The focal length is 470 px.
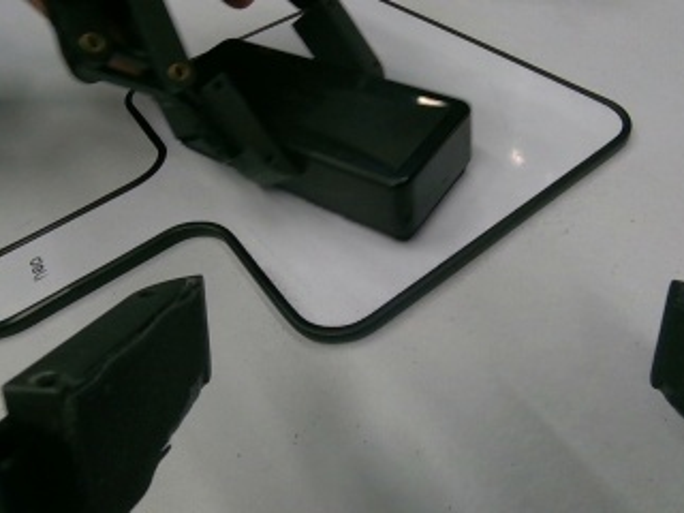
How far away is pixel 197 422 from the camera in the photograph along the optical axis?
0.14m

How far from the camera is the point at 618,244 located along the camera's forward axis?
0.493 feet

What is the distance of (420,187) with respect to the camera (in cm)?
14.7

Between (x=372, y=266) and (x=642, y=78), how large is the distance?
16.0 centimetres

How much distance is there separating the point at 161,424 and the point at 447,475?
77 millimetres

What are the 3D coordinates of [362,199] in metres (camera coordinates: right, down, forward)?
(0.007, -0.019, 0.156)

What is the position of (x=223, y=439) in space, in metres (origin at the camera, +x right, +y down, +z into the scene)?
(-0.033, 0.052, 0.136)

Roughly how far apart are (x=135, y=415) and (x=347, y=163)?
0.10 meters

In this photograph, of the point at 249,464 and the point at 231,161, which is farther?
the point at 231,161

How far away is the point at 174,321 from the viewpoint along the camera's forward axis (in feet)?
0.25

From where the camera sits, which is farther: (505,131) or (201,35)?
(201,35)

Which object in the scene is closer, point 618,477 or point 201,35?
point 618,477

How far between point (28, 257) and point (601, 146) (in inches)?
8.96

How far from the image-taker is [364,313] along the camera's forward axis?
0.487 ft

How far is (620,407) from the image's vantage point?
11.9 centimetres

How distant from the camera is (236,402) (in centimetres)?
14.2

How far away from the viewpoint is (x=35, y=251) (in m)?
0.19
